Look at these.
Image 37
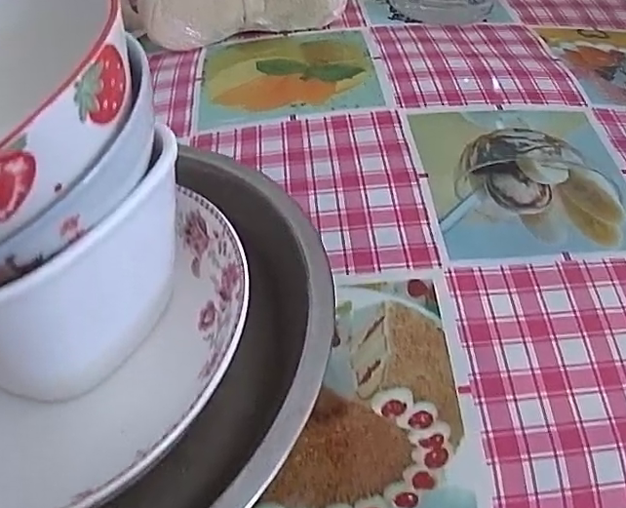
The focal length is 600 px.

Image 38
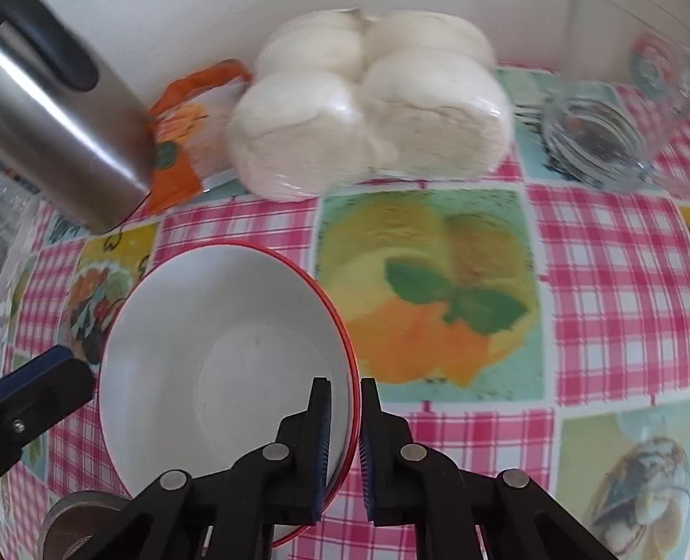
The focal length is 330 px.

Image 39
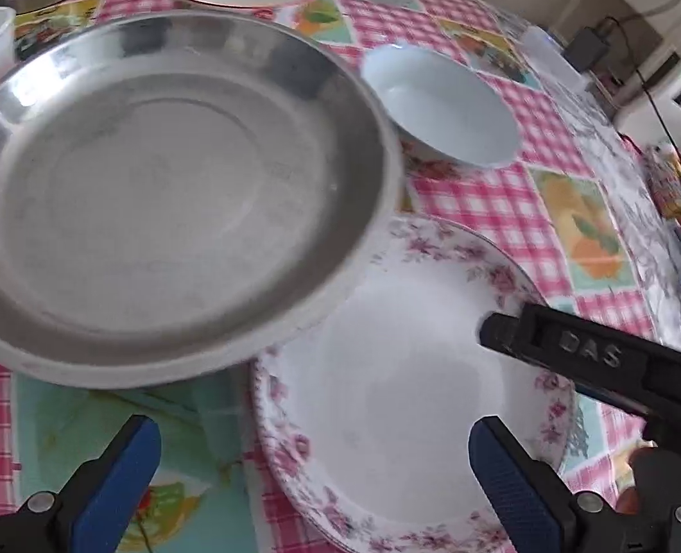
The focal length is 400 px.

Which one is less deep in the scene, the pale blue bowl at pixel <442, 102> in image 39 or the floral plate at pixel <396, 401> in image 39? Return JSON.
{"answer": "floral plate"}
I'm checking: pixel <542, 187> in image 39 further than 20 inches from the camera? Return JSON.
{"answer": false}
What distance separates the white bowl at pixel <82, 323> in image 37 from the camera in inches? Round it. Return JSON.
{"answer_in": 7}
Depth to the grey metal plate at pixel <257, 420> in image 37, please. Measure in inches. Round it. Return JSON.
{"answer_in": 6}
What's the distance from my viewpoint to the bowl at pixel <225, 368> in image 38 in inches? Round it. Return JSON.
{"answer_in": 6}
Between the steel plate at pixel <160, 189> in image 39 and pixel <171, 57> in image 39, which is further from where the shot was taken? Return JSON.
{"answer": "pixel <171, 57> in image 39"}
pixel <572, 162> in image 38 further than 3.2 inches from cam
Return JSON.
{"answer": true}
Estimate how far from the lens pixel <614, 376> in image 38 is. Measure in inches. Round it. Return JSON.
{"answer_in": 5}
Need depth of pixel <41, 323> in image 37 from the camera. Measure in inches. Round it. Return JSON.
{"answer_in": 6}
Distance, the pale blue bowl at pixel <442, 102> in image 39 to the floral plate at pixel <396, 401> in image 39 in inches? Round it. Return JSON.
{"answer_in": 8}
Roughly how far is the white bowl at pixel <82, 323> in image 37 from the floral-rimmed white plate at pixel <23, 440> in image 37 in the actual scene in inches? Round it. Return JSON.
{"answer_in": 2}
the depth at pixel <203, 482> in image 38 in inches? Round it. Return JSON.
{"answer_in": 3}
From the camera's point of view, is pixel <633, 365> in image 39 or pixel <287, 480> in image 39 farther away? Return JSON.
{"answer": "pixel <287, 480> in image 39"}
